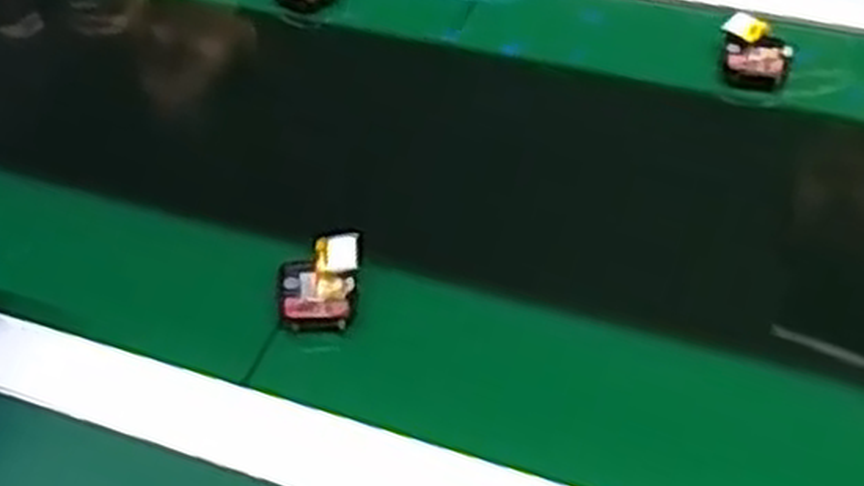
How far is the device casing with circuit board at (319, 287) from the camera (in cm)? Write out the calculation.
Endpoints: (338, 232), (338, 331)
Physical span ~ 4.9 cm
Span in the image = 331 - 232 = 99 px
Focal length ~ 1110 px
Depth = focal length * physical span / span in the image = 1110 * 4.9 / 99 = 54.9 cm
